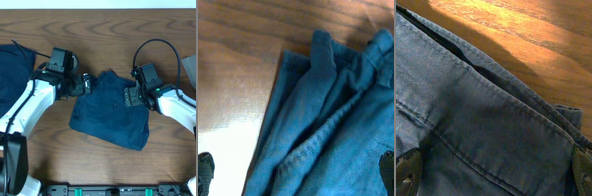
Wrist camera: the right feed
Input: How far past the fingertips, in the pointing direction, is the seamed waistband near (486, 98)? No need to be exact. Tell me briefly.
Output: The gripper's remaining advance to be level with the seamed waistband near (486, 98) is 2cm.
